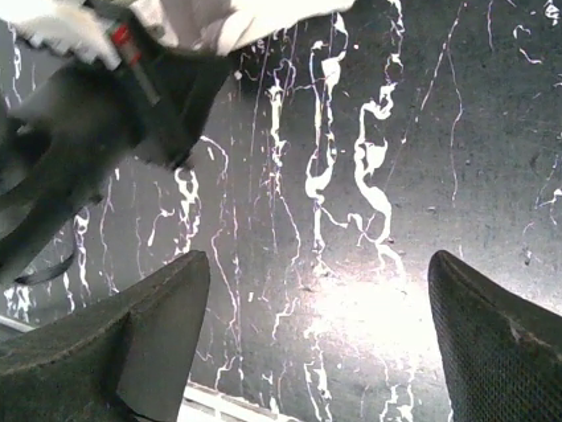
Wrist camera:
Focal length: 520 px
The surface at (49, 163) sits 25 cm from the camera.
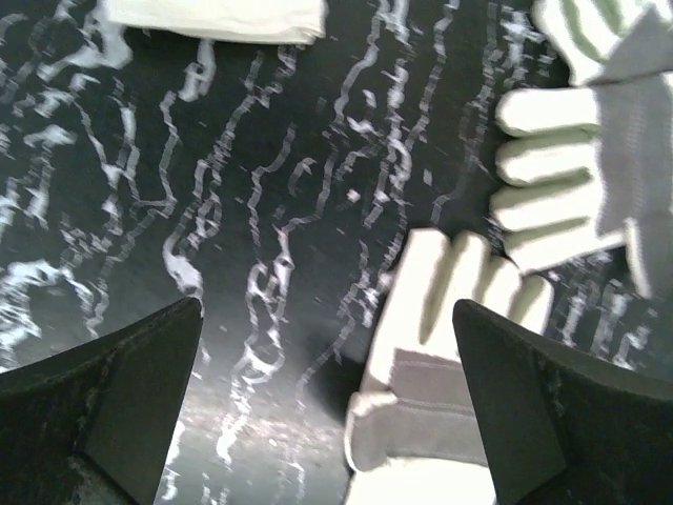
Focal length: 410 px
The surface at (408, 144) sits 29 cm from the camera.
